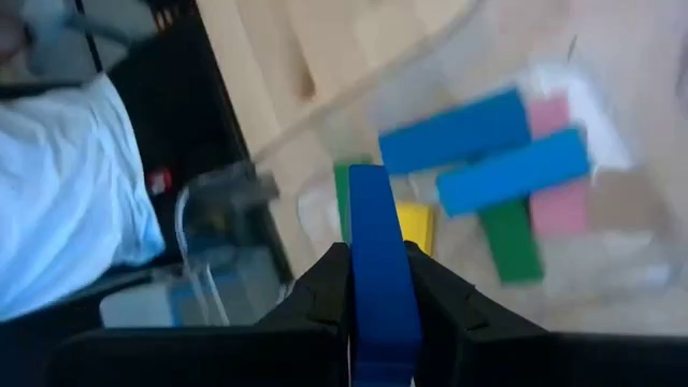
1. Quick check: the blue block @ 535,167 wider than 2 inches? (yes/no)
no
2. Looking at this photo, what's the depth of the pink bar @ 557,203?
7.5 inches
